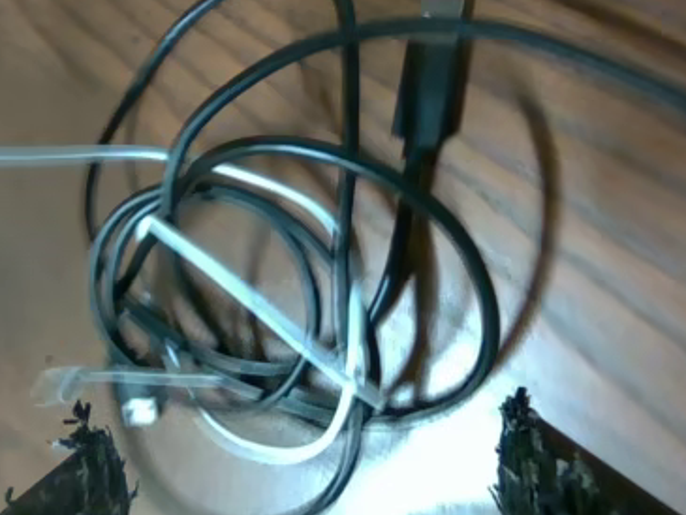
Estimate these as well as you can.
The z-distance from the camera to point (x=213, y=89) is 213 millimeters.
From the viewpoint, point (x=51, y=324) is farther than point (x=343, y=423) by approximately 80 millimeters.
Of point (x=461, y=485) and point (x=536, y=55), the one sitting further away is point (x=461, y=485).
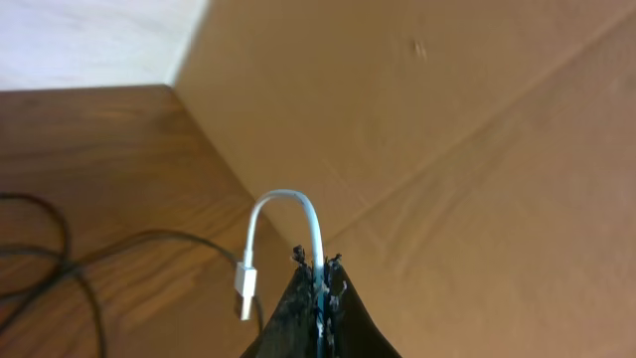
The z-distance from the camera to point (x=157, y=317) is 385 millimeters.
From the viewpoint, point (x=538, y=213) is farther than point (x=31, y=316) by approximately 55 millimeters.
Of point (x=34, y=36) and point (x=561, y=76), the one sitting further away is point (x=34, y=36).
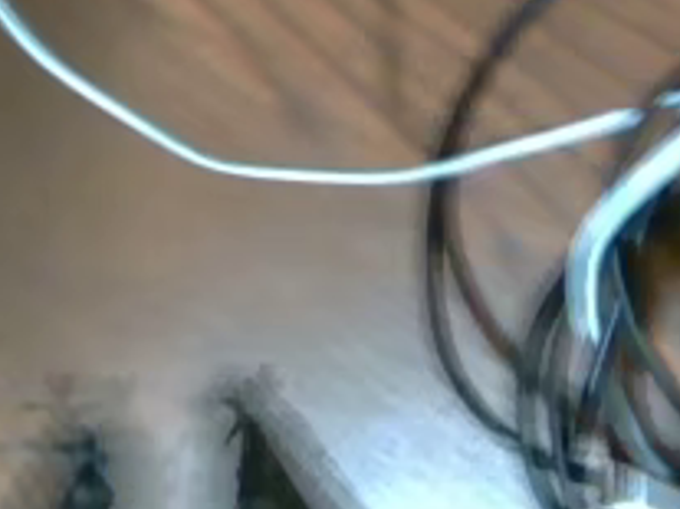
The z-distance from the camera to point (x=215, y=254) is 345 millimeters.
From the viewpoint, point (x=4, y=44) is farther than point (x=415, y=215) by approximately 81 millimeters.
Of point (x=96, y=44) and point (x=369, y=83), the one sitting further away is point (x=96, y=44).
